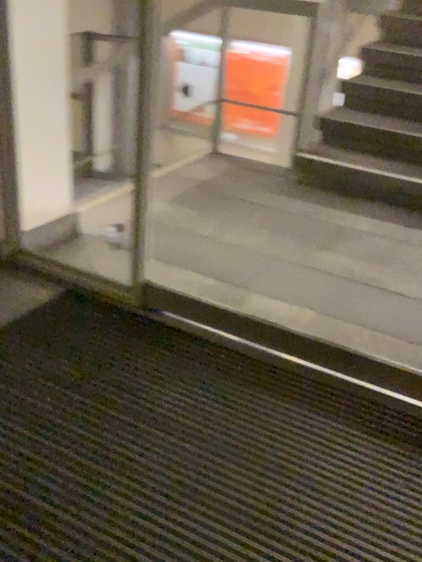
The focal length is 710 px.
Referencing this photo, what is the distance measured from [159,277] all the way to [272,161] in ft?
5.70

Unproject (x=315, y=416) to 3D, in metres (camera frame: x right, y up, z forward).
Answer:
(0.33, -0.43, 2.22)

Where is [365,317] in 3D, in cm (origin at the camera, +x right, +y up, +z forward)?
(60, -14, 281)

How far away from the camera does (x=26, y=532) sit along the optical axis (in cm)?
170

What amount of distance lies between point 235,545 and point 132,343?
3.13 feet

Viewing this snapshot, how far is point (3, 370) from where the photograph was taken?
7.52 feet

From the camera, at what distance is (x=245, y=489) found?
191 centimetres

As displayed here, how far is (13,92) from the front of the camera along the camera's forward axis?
2.73m

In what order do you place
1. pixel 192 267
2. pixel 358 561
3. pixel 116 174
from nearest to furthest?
pixel 358 561 < pixel 192 267 < pixel 116 174

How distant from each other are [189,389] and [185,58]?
2.65 meters

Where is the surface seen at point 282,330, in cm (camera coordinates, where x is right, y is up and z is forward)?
(25, -18, 254)

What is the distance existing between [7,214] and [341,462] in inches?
66.3

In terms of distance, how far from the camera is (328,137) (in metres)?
4.34

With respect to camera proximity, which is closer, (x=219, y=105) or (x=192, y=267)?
(x=192, y=267)

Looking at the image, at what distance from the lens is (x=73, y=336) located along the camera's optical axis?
8.24ft

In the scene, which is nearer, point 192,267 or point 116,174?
point 192,267

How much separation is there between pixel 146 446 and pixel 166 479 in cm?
15

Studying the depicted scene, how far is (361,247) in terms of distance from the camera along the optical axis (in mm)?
3436

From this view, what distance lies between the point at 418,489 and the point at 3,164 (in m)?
1.93

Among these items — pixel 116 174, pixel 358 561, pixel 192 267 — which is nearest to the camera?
pixel 358 561

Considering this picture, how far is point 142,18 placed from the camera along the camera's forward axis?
2517 mm

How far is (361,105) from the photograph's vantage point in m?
4.43
